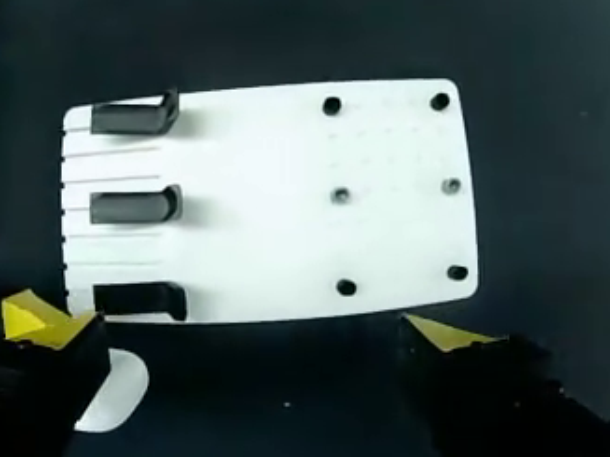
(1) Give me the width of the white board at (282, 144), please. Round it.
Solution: 6 inches
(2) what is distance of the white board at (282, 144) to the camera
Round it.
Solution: 10 inches
